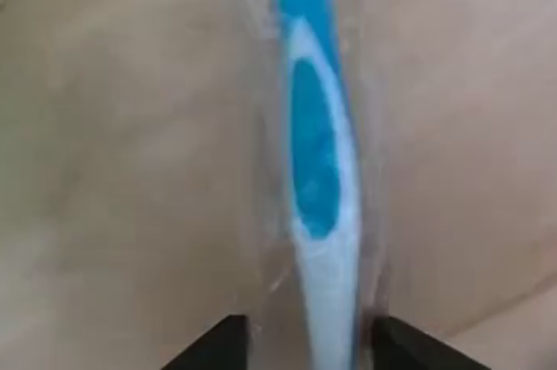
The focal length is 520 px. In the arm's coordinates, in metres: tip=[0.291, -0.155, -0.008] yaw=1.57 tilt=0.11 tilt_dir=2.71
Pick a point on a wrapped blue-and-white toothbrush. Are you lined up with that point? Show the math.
Wrapped blue-and-white toothbrush: at (318, 171)
Where the gripper would land: (313, 343)
Gap right in the image ≈ -0.001 m
Gap up in the image ≈ 0.037 m
Image right, in the arm's axes = (cos(yaw), sin(yaw)) = (cos(1.57), sin(1.57)) = (0.001, 1.000)
Image up, in the arm's axes = (-sin(yaw), cos(yaw)) = (-1.000, 0.001)
Move = gap right · image right + gap up · image up = -0.001 · (0.001, 1.000) + 0.037 · (-1.000, 0.001) = (-0.037, -0.001) m
Goal = tip + move = (0.291, -0.155) + (-0.037, -0.001) = (0.254, -0.156) m
Length of the move = √((-0.037)² + (-0.001)²) = 0.037 m
Lined up (within 0.02 m)? 0.037 ≥ 0.02, so no
